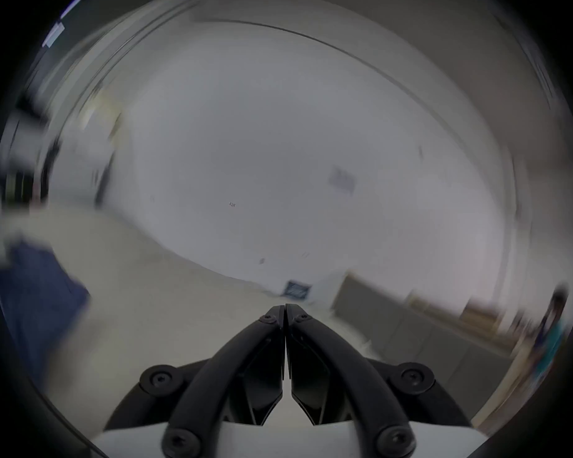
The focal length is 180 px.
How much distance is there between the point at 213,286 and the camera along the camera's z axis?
2.860 ft

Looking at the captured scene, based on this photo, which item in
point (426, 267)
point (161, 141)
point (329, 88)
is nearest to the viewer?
point (161, 141)

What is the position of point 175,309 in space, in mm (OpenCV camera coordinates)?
(-420, 303, 538)

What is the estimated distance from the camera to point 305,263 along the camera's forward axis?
1.248m

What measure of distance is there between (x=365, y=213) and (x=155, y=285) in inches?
56.06

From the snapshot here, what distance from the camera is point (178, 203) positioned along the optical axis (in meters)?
1.156

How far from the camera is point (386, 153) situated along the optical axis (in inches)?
50.60

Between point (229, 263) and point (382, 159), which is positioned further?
point (382, 159)

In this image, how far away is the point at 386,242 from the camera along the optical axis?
1.303 m

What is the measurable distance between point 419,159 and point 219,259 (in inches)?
78.29

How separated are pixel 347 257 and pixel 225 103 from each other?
1.575m

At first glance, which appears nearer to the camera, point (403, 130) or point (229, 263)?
point (229, 263)

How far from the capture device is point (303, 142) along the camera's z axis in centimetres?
122.2

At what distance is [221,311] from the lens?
2.115 ft

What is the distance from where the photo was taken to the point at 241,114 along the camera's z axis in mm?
1172

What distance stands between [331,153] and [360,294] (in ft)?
3.341

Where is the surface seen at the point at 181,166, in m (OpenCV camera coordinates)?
(-0.803, -0.475, 1.148)

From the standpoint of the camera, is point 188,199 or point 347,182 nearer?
point 188,199

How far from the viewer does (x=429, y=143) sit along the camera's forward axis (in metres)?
1.332

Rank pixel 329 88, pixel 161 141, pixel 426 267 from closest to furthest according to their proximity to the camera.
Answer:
pixel 161 141 → pixel 329 88 → pixel 426 267

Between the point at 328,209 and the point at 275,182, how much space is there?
16.68 inches

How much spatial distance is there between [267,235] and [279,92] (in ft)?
3.877

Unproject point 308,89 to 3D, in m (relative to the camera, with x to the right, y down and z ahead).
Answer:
(0.188, -1.206, 1.210)
